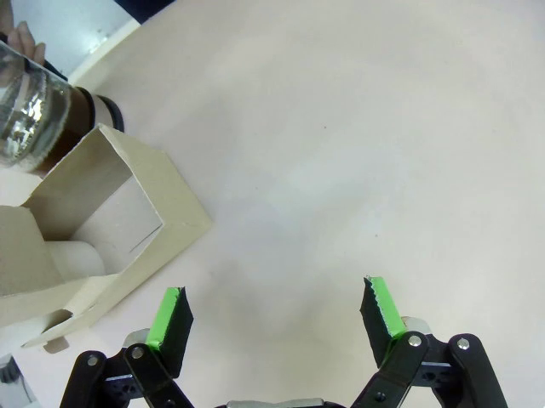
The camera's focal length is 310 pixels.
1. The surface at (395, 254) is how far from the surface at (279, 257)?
approx. 9.1 centimetres
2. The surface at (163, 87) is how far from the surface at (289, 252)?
approx. 18.8 centimetres
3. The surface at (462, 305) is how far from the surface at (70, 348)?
approx. 38.6 centimetres
